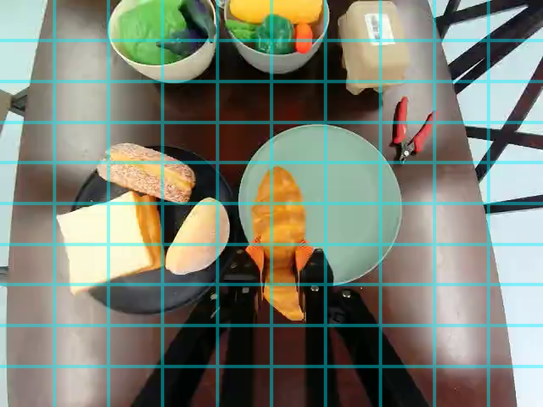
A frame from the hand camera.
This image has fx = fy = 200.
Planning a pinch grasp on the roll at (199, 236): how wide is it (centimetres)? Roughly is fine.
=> 6
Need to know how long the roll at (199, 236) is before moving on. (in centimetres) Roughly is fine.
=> 11
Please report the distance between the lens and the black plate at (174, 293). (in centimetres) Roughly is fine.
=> 30
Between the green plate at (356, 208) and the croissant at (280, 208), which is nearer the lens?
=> croissant
